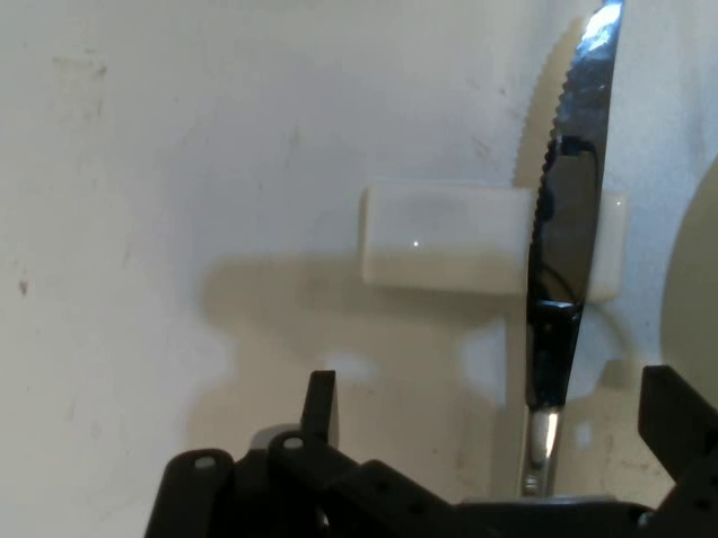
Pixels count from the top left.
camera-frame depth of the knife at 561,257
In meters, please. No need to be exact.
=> 0.19 m
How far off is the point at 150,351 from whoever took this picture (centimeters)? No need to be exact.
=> 23 cm
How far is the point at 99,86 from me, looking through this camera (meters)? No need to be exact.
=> 0.23 m
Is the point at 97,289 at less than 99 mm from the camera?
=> no
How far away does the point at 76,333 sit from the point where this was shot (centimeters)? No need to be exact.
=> 24 cm
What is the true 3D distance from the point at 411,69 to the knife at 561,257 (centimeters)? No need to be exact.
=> 8 cm
